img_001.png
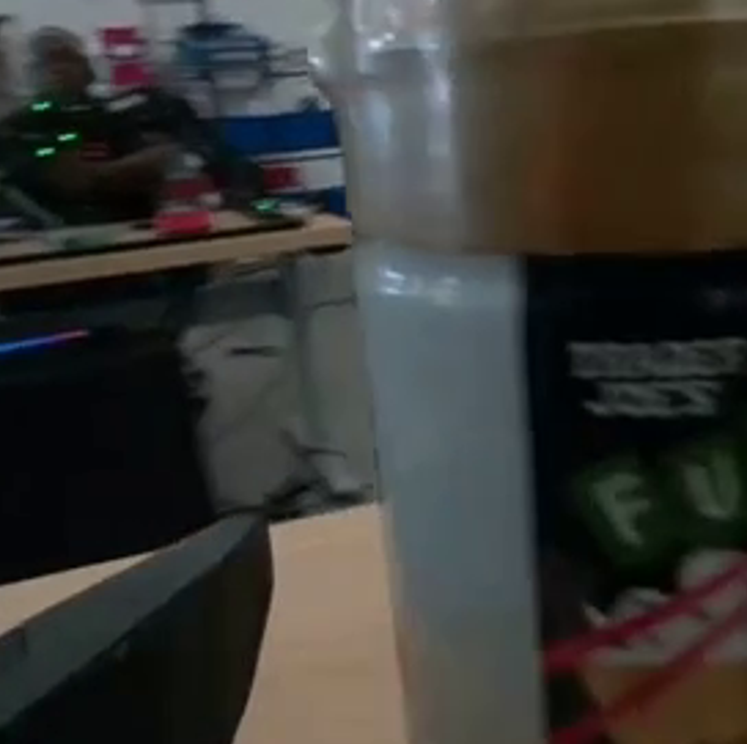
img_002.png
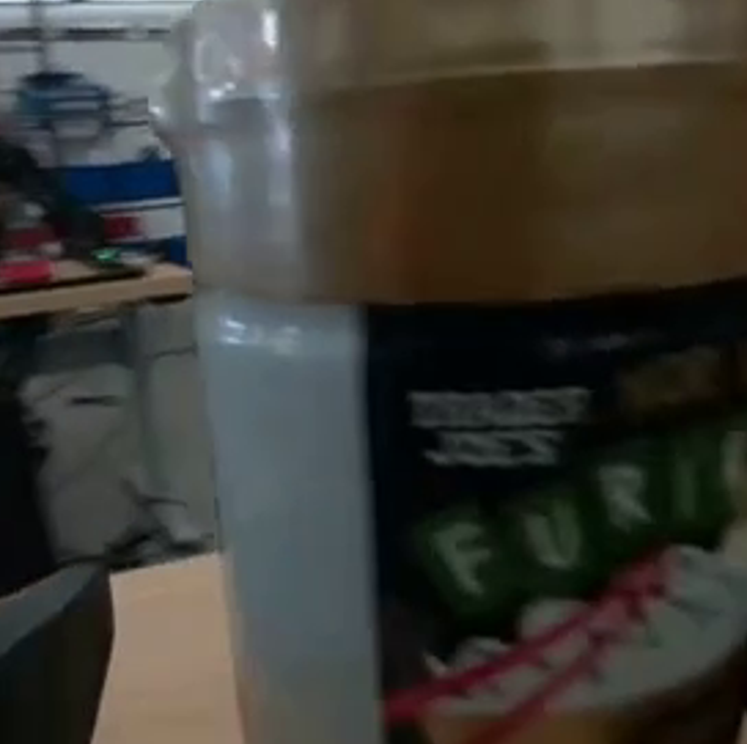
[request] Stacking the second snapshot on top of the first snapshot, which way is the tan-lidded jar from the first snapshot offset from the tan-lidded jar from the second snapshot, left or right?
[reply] Right.
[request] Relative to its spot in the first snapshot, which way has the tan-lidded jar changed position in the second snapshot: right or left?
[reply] Left.
